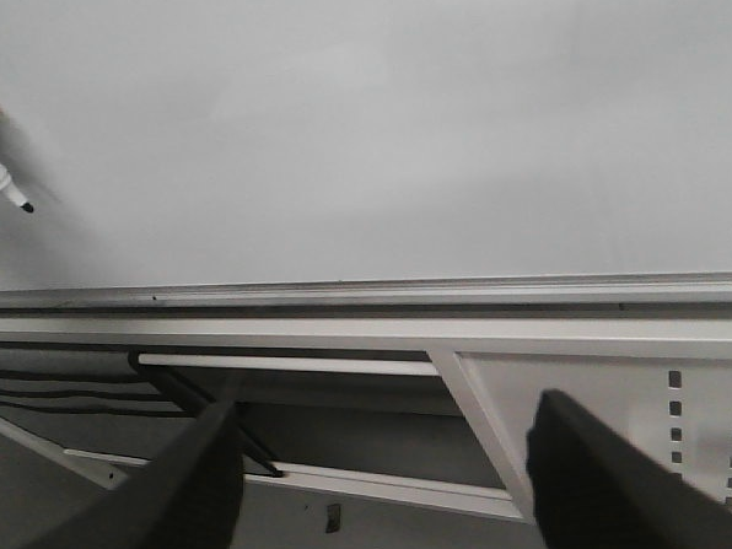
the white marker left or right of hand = Left.
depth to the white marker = 36.1 cm.
